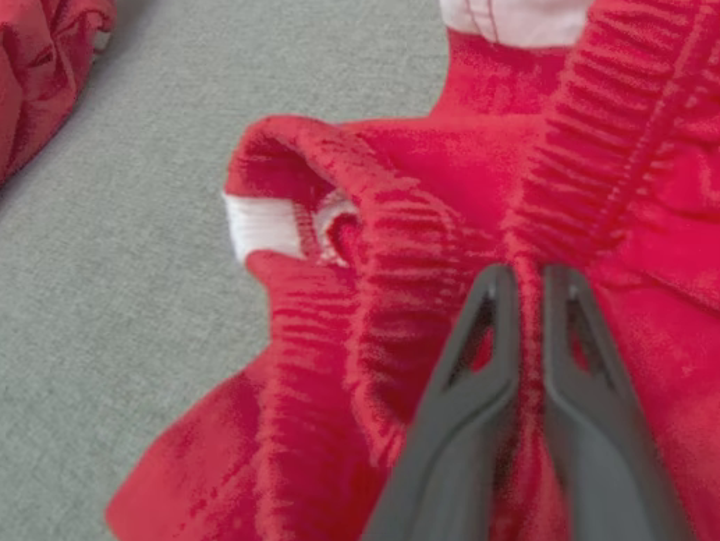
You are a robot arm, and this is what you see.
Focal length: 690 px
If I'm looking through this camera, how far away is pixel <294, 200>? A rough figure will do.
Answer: 0.14 meters
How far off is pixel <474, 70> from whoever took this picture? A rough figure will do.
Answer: 0.15 meters
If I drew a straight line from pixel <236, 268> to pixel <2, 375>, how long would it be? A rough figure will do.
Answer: 0.09 meters
